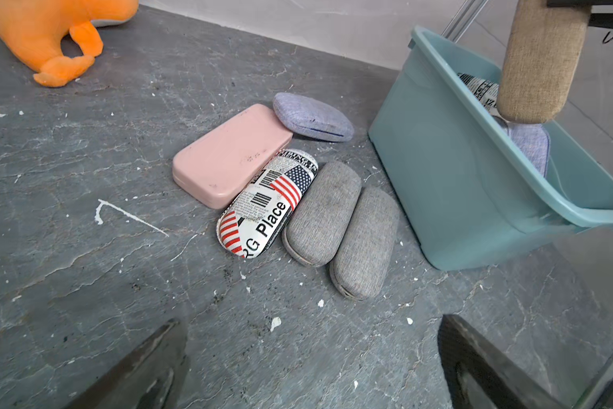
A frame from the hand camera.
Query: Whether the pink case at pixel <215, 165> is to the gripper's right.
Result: no
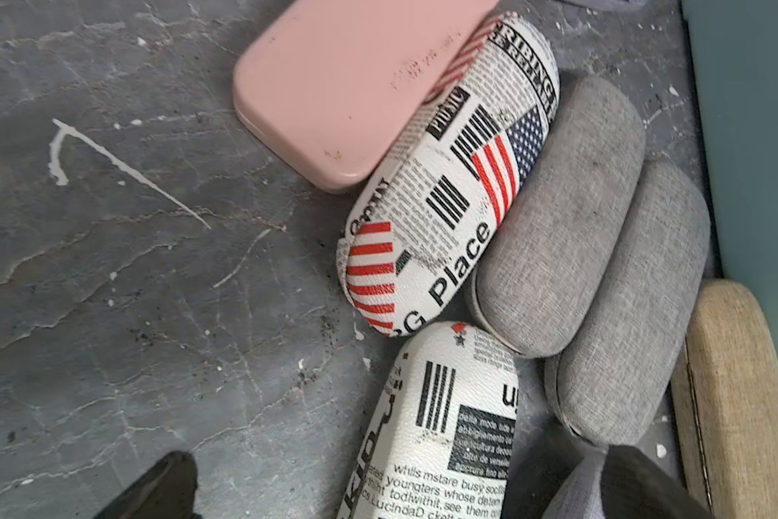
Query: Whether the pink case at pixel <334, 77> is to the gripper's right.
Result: no
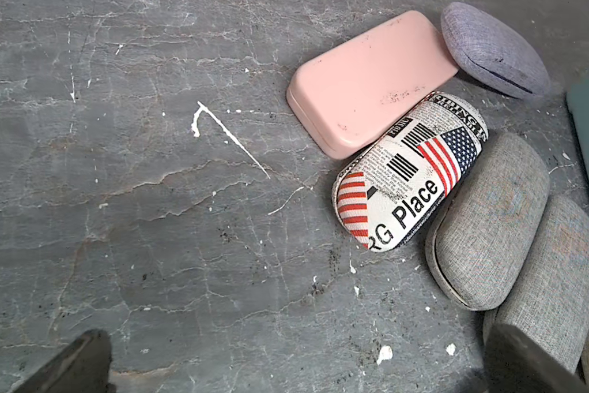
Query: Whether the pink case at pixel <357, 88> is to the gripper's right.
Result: yes
